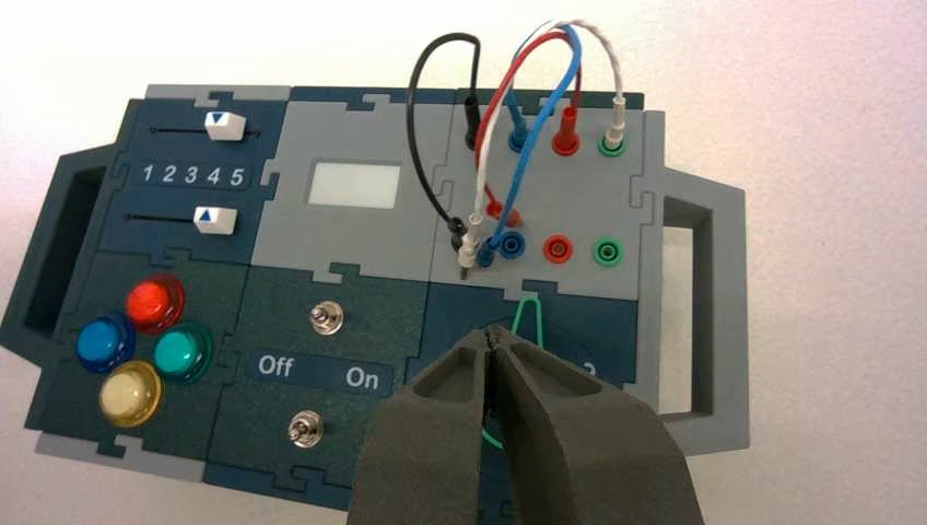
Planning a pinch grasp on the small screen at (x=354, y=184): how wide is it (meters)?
0.025 m
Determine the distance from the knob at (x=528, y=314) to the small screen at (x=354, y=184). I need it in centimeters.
11.7 cm
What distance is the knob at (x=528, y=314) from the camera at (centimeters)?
22.0 cm
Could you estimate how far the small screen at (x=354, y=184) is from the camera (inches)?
10.0 in
